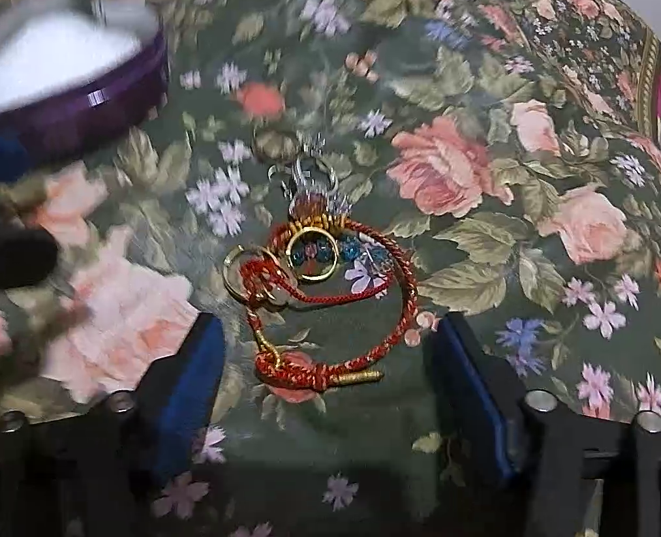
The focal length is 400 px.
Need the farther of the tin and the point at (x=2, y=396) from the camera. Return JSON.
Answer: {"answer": "tin"}
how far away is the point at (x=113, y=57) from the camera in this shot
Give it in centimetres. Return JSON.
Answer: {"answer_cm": 13.1}
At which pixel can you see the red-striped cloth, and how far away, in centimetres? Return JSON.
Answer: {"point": null, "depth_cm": null}
